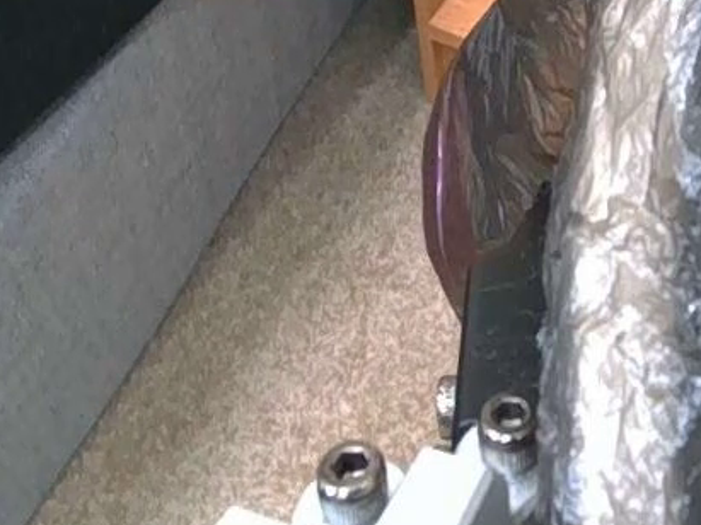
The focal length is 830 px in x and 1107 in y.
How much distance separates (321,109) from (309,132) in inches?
0.68

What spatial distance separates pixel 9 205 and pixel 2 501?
11.6 centimetres

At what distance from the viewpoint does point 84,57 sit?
1.430ft

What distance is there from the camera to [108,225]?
1.548 ft

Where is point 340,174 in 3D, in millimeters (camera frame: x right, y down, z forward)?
(-5, -42, 545)

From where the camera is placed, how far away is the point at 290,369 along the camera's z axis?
1.573 ft

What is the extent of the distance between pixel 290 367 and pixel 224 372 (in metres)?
0.04

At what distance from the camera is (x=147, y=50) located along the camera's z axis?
1.531 feet

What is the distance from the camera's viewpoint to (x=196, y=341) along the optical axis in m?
0.50

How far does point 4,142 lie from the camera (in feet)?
1.36

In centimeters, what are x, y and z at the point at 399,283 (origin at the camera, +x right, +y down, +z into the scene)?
(3.0, 0.9, 49.6)

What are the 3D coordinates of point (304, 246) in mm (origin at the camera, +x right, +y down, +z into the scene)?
(-26, -8, 521)

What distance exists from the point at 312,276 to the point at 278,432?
0.254 ft

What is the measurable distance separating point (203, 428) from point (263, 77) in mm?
172

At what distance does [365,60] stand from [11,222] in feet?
0.84

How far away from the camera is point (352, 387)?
466 millimetres

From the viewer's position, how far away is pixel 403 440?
17.87 inches

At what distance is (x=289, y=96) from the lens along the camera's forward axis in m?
0.58
